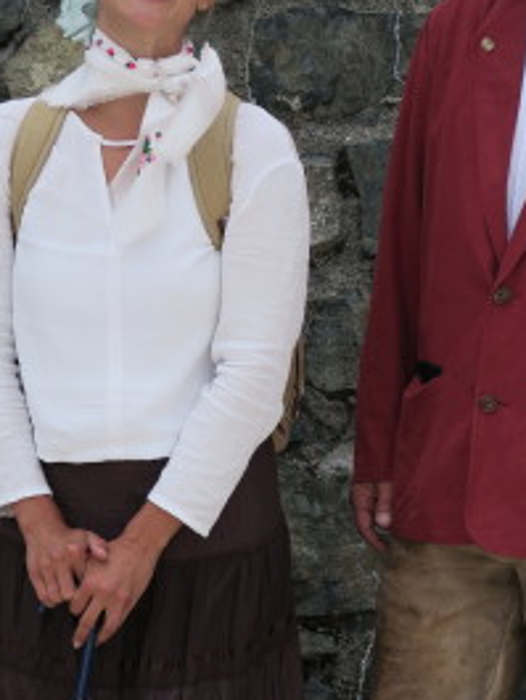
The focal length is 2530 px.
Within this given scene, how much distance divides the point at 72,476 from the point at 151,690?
0.26 meters

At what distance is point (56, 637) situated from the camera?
115 inches

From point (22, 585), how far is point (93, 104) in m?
0.56

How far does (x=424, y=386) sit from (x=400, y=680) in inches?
14.3

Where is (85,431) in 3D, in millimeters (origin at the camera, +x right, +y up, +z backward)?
(-202, -93, -2893)

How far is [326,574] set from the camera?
11.6 feet

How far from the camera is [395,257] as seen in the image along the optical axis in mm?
3166

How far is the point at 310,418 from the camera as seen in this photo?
3.55m

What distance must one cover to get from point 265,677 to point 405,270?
547mm

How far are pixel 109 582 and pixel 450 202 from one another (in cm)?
62

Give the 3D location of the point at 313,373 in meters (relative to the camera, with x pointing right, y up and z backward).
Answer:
(0.07, -0.03, -3.54)

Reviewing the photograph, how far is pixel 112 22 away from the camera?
2944 mm

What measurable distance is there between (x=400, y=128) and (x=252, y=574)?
0.60m

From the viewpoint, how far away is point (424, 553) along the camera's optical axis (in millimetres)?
3082

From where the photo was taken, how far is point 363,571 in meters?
3.56

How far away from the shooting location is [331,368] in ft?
11.6

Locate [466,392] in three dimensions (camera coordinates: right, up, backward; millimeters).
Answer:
(242, -50, -3003)

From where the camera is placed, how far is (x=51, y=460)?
293 centimetres
